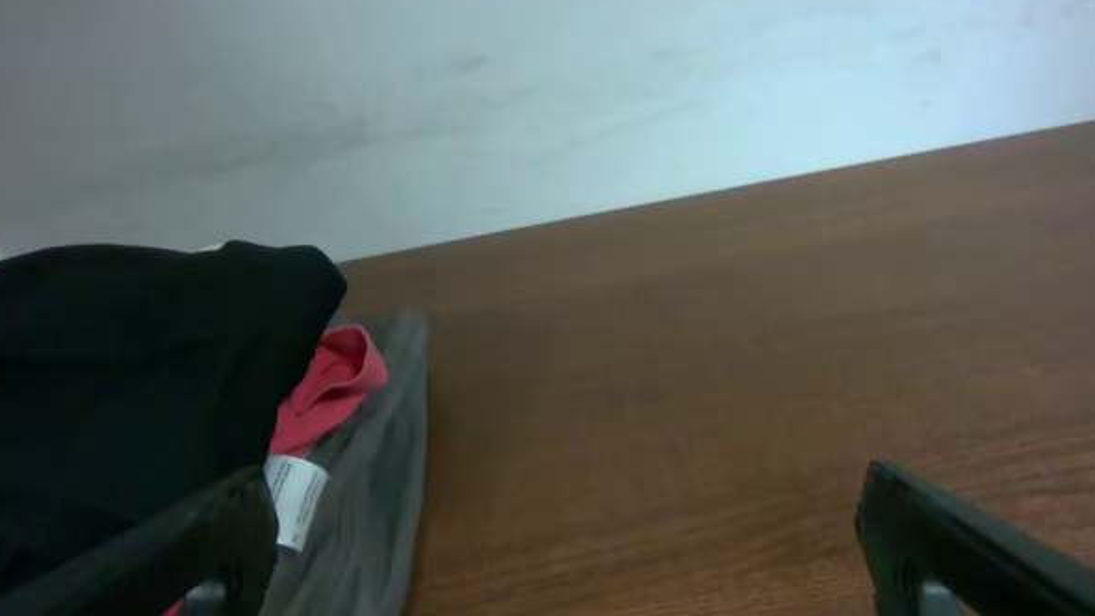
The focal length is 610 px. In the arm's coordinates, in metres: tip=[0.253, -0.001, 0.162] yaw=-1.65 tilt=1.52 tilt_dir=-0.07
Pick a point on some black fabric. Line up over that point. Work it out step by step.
Black fabric: pixel (147, 344)
Going straight down, the gripper lands: below the picture
Error right in the picture ≈ -0.172 m
Error up in the picture ≈ 0.124 m
Picture right, in the arm's axes = (cos(yaw), sin(yaw)) = (cos(-1.65), sin(-1.65)) = (-0.079, -0.997)
Picture up, in the arm's axes = (-sin(yaw), cos(yaw)) = (0.997, -0.079)
Move = error right × picture right + error up × picture up = -0.172 × (-0.079, -0.997) + 0.124 × (0.997, -0.079) = (0.137, 0.162) m
Goal = tip + move = (0.253, -0.001) + (0.137, 0.162) = (0.390, 0.161) m
Distance to move = √(0.137² + 0.162²) = 0.212 m
Lined up before the move (within 0.02 m)? 0.212 ≥ 0.02, so no
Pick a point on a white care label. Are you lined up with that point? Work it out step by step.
White care label: pixel (296, 477)
Going straight down, the gripper lands: below the picture
Error right in the picture ≈ -0.127 m
Error up in the picture ≈ 0.105 m
Picture right, in the arm's axes = (cos(yaw), sin(yaw)) = (cos(-1.65), sin(-1.65)) = (-0.079, -0.997)
Picture up, in the arm's axes = (-sin(yaw), cos(yaw)) = (0.997, -0.079)
Move = error right × picture right + error up × picture up = -0.127 × (-0.079, -0.997) + 0.105 × (0.997, -0.079) = (0.115, 0.118) m
Goal = tip + move = (0.253, -0.001) + (0.115, 0.118) = (0.368, 0.117) m
Distance to move = √(0.115² + 0.118²) = 0.165 m
Lined up (within 0.02 m)? 0.165 ≥ 0.02, so no
